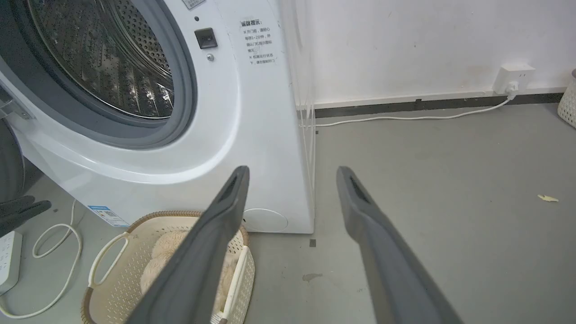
Input: Distance from camera to the spot at x=151, y=313: does it exceed 3 centimetres? Answer yes or no.
Output: Yes.
Input: Am I right that the socket at pixel x=513, y=76 is closer to the camera than the spot at x=129, y=113, or not? Answer yes or no.
Output: No.
Input: I need to know which is nearer the camera, the spot at x=339, y=91 or the spot at x=259, y=234.
Output: The spot at x=259, y=234.
